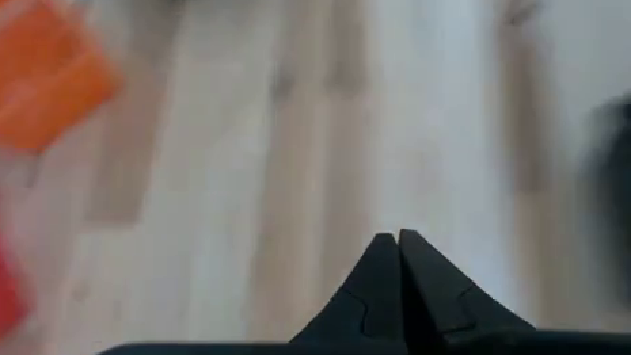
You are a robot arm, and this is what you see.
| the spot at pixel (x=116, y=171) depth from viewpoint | 36 cm. |
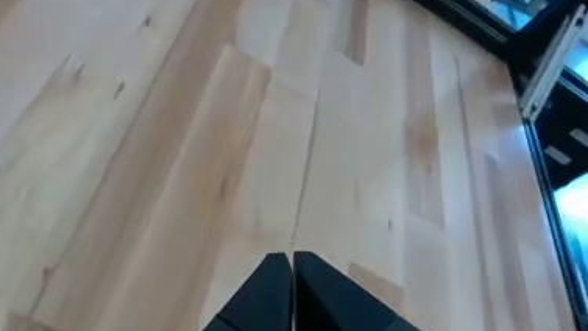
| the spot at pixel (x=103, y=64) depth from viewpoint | 32 cm. |
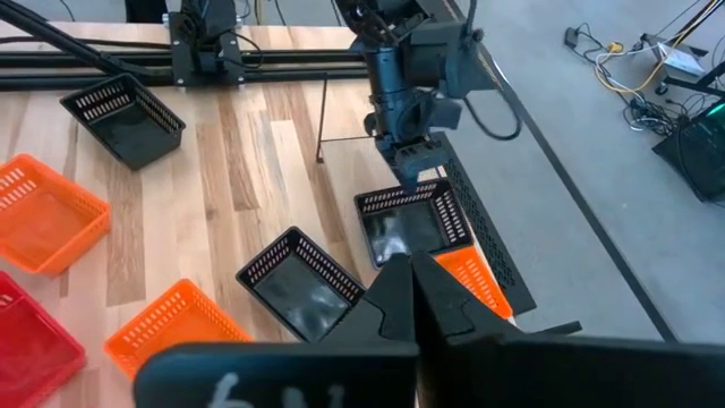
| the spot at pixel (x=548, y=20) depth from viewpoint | 298 cm. |
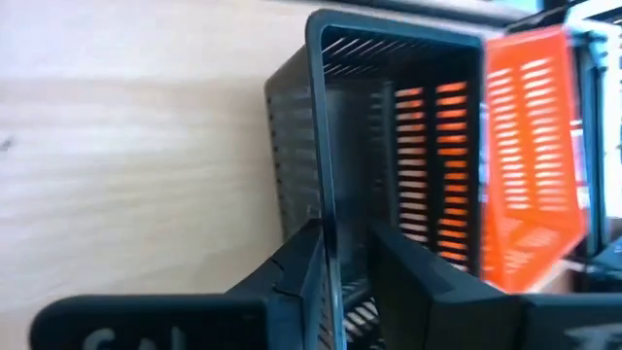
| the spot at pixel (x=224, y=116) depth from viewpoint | 15 cm. |
